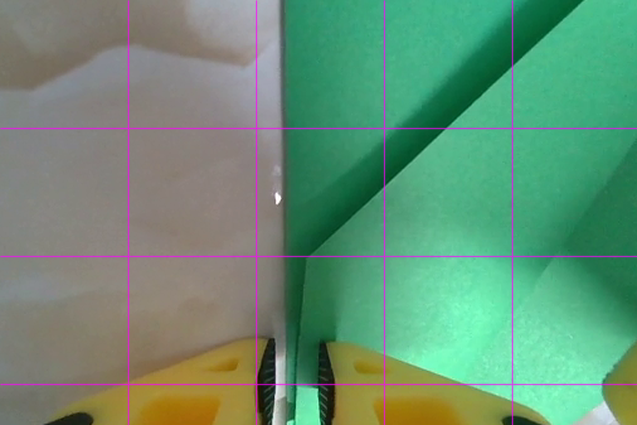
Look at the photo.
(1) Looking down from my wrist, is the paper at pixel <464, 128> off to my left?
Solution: No
